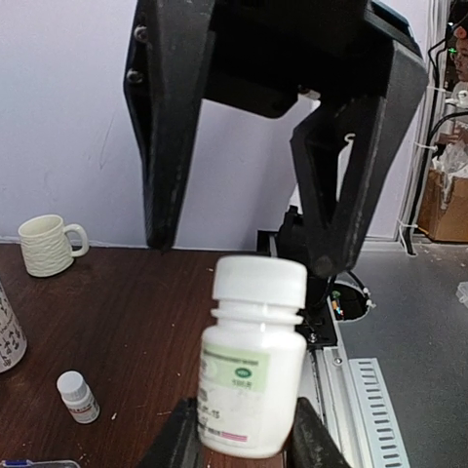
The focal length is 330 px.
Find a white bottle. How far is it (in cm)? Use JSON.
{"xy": [253, 350], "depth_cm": 7.5}
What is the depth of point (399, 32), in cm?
9.3
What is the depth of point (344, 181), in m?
0.10
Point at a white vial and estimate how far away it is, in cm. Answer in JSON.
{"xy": [73, 389], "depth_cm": 27.5}
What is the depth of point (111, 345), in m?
0.40
